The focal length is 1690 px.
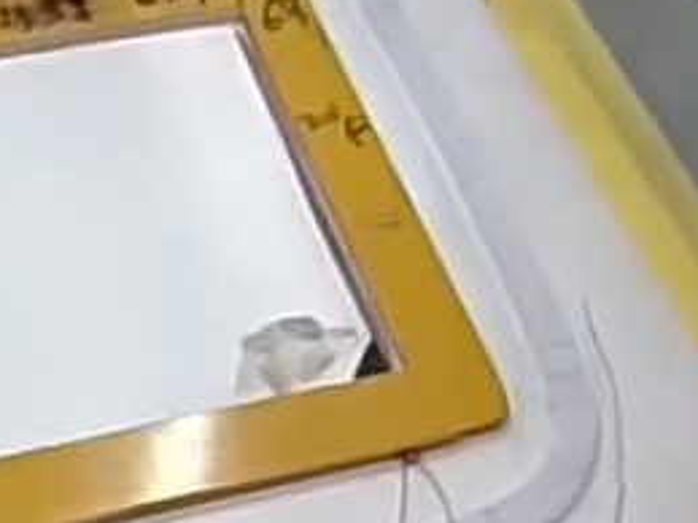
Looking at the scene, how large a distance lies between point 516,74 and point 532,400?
0.104 m

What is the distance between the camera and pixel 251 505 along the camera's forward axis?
0.371m

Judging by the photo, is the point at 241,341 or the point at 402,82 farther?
the point at 402,82

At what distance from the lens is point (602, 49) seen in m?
0.473

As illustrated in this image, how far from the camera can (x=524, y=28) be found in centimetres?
47.7

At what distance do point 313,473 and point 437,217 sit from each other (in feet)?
0.276

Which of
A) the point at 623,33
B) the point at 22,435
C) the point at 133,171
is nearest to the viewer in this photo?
the point at 22,435

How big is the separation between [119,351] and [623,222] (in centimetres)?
13.5

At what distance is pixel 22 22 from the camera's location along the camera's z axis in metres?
0.441

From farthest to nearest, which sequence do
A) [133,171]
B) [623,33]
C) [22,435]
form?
[623,33], [133,171], [22,435]

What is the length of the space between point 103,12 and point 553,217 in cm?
13.0

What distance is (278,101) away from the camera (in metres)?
0.440

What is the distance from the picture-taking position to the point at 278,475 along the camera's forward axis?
37.9 centimetres

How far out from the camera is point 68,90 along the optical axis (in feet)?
1.416

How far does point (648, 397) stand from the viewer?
408mm

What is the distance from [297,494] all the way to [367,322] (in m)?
0.051

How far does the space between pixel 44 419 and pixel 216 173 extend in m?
0.082

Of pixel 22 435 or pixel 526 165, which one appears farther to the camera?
pixel 526 165

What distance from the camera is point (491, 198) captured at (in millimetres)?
439

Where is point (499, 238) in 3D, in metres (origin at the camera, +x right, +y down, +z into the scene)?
(0.037, -0.006, 0.431)

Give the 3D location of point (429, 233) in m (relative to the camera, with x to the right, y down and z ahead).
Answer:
(0.020, -0.007, 0.426)

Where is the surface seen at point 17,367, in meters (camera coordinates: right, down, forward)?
(-0.077, 0.025, 0.387)

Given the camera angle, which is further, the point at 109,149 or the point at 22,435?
the point at 109,149
